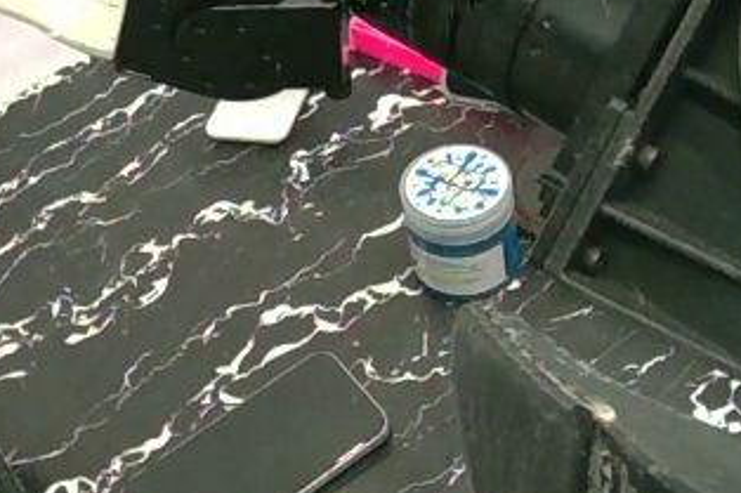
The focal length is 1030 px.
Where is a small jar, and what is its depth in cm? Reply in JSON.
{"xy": [458, 213], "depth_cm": 57.3}
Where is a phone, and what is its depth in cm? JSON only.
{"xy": [251, 465], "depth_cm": 56.9}
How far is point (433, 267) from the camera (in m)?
0.604
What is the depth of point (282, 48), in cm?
33.3
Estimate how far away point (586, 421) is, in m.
0.095
